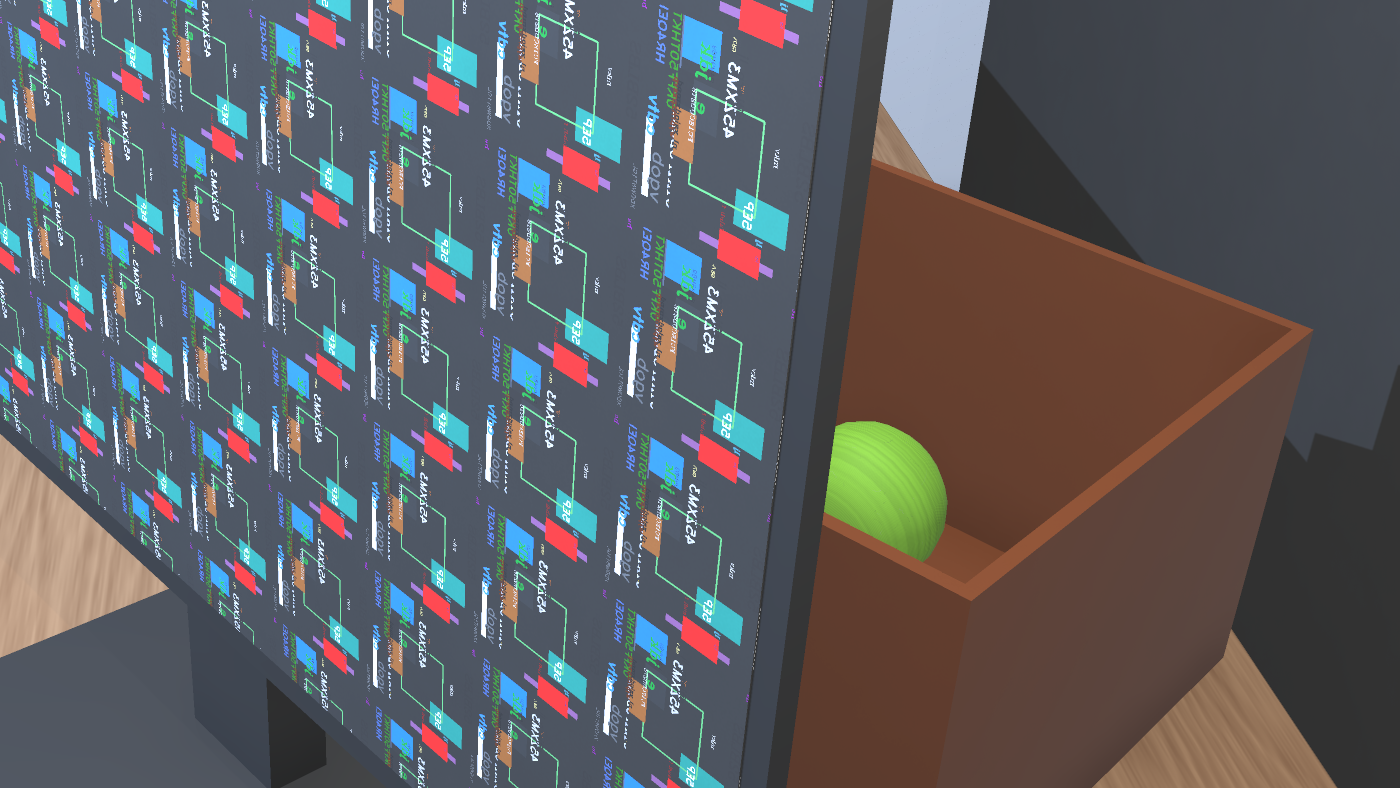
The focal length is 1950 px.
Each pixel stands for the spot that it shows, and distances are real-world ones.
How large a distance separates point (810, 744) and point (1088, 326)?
0.263 metres

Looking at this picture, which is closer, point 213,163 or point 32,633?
point 213,163

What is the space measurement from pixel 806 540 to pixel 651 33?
0.122 metres

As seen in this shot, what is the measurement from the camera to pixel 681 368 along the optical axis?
46.6cm

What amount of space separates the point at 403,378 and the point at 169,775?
0.269 meters

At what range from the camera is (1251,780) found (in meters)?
0.813

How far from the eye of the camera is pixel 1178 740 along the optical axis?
831mm

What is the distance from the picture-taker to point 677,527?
1.598ft

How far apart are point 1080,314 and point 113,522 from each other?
1.367 ft

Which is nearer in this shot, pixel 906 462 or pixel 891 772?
pixel 891 772

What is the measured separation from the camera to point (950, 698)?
25.14 inches

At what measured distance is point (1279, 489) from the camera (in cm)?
135.4

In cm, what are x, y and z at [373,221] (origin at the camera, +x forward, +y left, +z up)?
(54.7, 9.2, 4.8)

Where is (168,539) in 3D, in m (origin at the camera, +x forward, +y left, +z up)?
(0.719, 0.196, -0.054)

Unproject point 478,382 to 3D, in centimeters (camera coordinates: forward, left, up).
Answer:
(53.3, 6.1, 0.3)

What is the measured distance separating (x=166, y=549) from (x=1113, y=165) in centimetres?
107.1

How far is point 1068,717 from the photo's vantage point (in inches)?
29.17

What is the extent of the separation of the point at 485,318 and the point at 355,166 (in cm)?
6.3

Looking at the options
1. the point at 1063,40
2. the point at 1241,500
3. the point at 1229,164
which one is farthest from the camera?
the point at 1063,40

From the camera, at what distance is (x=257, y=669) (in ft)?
2.290

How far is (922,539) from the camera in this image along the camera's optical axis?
0.831m

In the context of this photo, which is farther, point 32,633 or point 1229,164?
point 1229,164

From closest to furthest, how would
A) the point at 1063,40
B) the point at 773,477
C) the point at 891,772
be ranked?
the point at 773,477 → the point at 891,772 → the point at 1063,40
